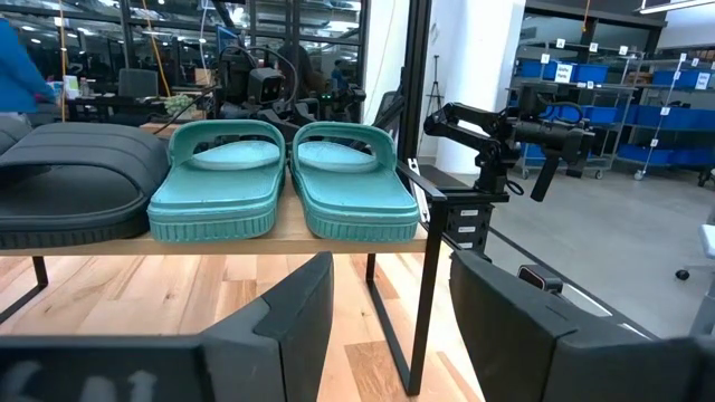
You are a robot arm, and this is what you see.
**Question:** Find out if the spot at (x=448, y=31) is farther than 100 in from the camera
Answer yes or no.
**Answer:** yes

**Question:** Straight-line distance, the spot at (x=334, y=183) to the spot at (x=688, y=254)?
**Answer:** 3541 mm

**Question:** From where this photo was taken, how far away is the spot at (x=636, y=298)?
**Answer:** 2104 mm

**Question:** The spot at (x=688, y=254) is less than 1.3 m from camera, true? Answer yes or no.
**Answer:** no

